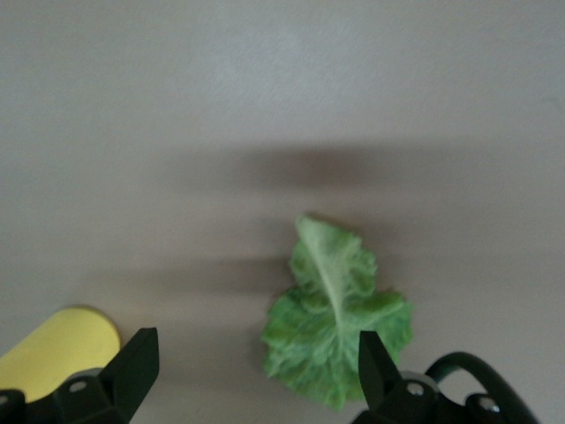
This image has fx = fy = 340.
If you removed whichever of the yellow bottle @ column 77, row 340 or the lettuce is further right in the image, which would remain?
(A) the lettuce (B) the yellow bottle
B
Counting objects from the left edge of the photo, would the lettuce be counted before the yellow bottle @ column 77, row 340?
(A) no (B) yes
A
